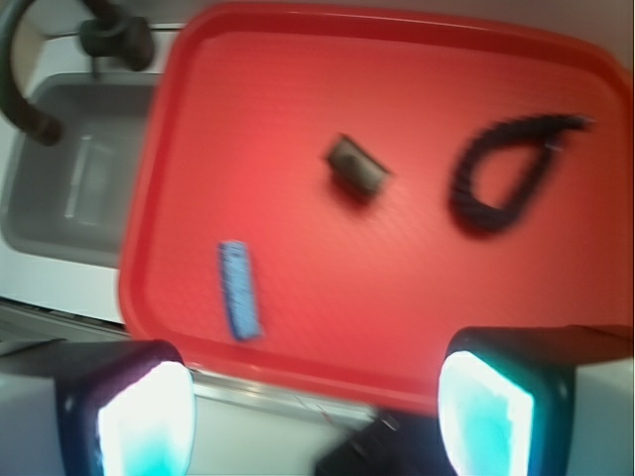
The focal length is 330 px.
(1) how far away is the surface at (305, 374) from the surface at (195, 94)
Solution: Going straight from the surface at (195, 94) to the surface at (305, 374) covers 10 in.
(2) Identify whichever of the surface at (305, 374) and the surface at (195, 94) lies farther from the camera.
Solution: Between the surface at (305, 374) and the surface at (195, 94), the greater distance from the camera belongs to the surface at (195, 94).
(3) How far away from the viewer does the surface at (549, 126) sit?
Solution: In this image, the depth of the surface at (549, 126) is roughly 9 in.
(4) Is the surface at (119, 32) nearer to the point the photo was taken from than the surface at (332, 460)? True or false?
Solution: false
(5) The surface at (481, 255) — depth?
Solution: The depth of the surface at (481, 255) is 9 in.
